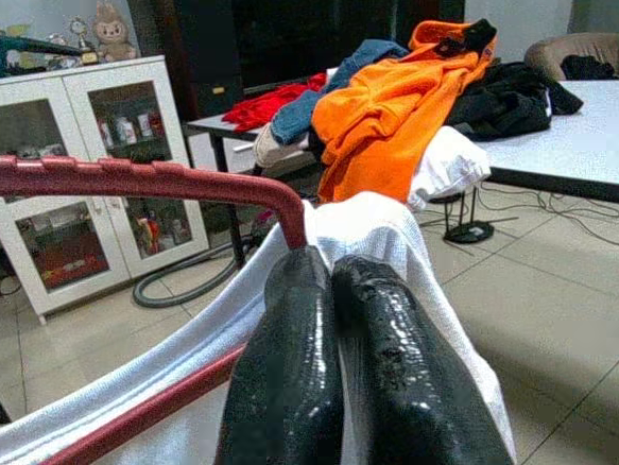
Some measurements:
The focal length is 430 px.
* **the surface at (x=192, y=340) camera range:** 0.125 meters
* **depth to the surface at (x=379, y=342):** 0.065 meters
* **nearer item, the surface at (x=58, y=429) vs the surface at (x=212, y=182):** the surface at (x=212, y=182)
